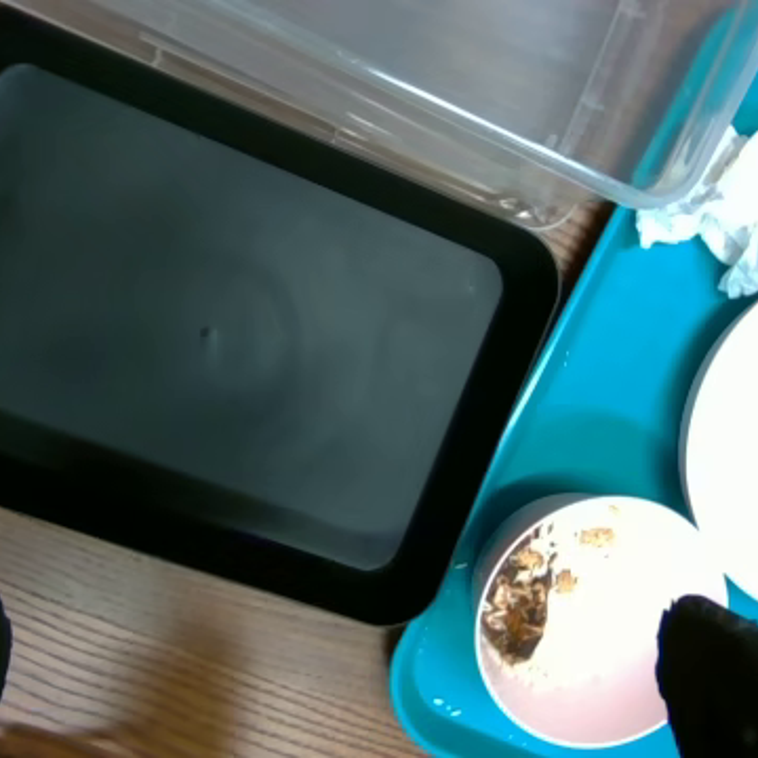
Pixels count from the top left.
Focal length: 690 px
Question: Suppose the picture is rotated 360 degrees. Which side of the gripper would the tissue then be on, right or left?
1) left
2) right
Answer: 2)

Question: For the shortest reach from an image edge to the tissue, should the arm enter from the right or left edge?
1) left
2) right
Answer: 2)

